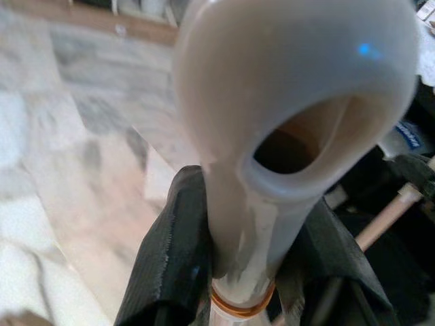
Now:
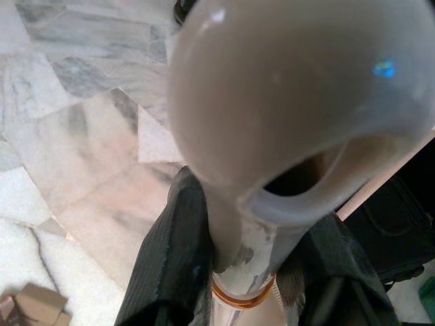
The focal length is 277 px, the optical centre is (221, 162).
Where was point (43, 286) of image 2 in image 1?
[39, 314]
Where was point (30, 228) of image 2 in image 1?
[35, 255]
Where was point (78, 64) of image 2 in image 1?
[99, 104]
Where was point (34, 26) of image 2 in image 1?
[65, 69]
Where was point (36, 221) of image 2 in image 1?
[41, 248]
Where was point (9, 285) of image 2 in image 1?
[8, 310]
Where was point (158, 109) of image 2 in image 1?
[167, 148]
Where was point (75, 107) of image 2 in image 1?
[92, 143]
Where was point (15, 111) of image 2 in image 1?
[38, 143]
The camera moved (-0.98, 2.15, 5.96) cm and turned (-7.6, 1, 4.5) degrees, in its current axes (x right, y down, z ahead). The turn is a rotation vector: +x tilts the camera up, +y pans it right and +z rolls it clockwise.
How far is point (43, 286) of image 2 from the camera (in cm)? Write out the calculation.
Match in image 1: (39, 314)
Lens distortion: small
With the camera's turn undone = (39, 314) rotated by (7.6, -1, -4.5) degrees = (54, 283)
Disparity in x = 54 - 43 = 11 px
Pixels from centre = 54 - 221 = -167 px
Depth = (focal length * move right - pixels from centre * move ahead) / disparity = (277 * (-0.98) - (-167) * 5.96) / 11 = (-271.46 - (-995.32)) / 11 = 723.86 / 11 = 65.8 cm
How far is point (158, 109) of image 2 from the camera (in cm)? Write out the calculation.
Match in image 1: (167, 148)
Lens distortion: small
With the camera's turn undone = (167, 148) rotated by (7.6, -1, -4.5) degrees = (159, 115)
Disparity in y = 115 - 109 = 6 px, too small to triangulate
Estimated depth ~ 106.8 cm
